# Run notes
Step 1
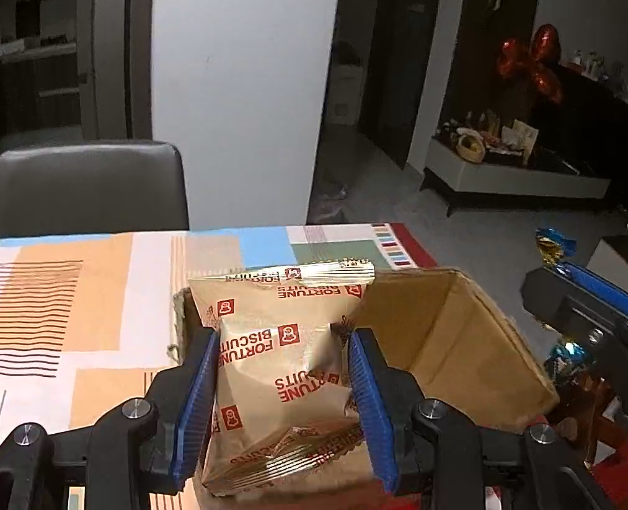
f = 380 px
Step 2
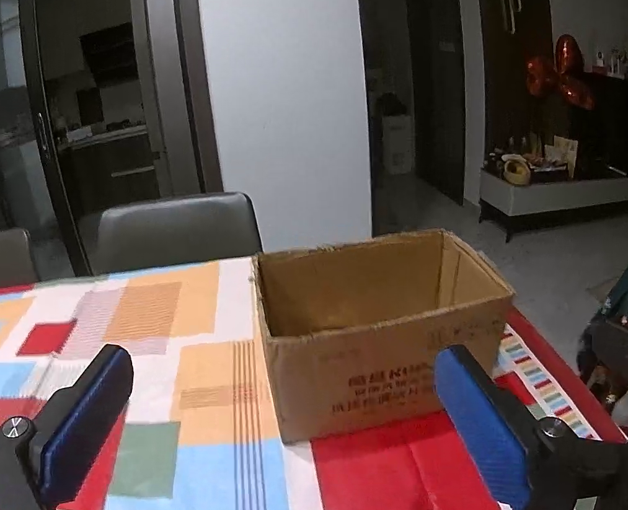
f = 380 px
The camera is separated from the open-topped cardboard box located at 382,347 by 12.2 in.
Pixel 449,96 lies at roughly 108.4 in from the camera.
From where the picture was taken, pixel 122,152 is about 119.8 in away.
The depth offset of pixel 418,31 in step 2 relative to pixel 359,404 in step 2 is 100.4 in.
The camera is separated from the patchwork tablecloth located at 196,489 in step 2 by 12.2 in.
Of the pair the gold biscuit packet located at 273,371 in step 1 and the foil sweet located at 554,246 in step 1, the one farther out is the foil sweet.
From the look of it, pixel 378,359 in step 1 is 4.0 in from the camera.
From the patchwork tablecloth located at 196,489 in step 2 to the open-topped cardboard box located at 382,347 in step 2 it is 9.0 in.
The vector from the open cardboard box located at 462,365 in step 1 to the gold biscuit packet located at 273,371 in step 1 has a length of 10.5 in.
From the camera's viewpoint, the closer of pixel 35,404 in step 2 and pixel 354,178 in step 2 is pixel 35,404 in step 2.
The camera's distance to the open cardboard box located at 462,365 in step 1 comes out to 12.5 in.
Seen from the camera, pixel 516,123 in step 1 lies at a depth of 89.0 in.
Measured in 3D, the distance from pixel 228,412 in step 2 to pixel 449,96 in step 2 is 118.5 in.
